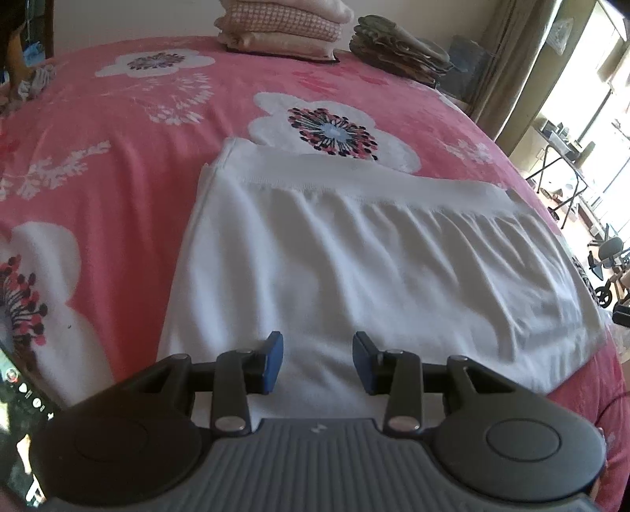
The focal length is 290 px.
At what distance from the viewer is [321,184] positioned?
27.4 cm

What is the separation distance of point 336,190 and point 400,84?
590 millimetres

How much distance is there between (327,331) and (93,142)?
0.340 meters

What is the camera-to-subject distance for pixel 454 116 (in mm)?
602

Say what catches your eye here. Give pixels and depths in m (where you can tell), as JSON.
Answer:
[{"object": "white garment", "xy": [354, 256], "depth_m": 0.237}, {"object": "phone screen", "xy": [23, 389]}, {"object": "pink floral bedspread", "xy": [117, 157], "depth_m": 0.243}]

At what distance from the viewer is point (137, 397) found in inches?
2.49

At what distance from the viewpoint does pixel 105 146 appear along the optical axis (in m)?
0.249

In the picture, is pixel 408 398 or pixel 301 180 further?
pixel 301 180

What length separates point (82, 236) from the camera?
0.612ft

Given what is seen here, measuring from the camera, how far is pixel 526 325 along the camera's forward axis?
234mm

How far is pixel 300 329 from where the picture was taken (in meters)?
0.180

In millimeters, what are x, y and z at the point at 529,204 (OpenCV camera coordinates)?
(398, -125, 438)

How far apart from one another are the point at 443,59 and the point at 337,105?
0.534 meters

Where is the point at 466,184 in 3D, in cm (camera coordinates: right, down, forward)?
(20.9, -12.1, 36.2)

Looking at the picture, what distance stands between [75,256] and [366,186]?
281 mm

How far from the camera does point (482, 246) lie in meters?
0.296

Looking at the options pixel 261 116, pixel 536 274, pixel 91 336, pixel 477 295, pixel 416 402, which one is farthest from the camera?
pixel 261 116

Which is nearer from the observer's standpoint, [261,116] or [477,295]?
[477,295]
